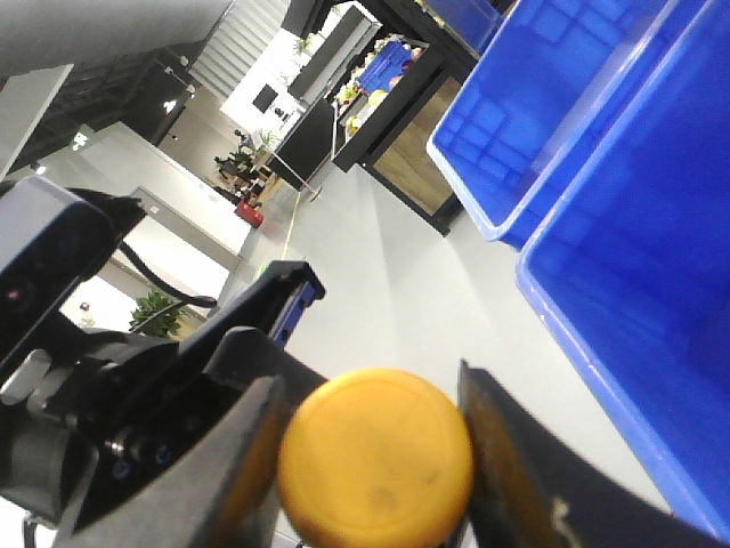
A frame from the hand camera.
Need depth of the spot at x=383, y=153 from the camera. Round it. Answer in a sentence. I'd estimate 106 inches.
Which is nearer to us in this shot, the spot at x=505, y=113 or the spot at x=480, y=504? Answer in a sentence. It looks like the spot at x=480, y=504 is nearer.
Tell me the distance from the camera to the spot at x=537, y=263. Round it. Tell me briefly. About 17 inches.
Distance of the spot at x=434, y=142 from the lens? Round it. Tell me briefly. Roughly 32 inches.
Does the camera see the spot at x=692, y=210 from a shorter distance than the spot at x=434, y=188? yes
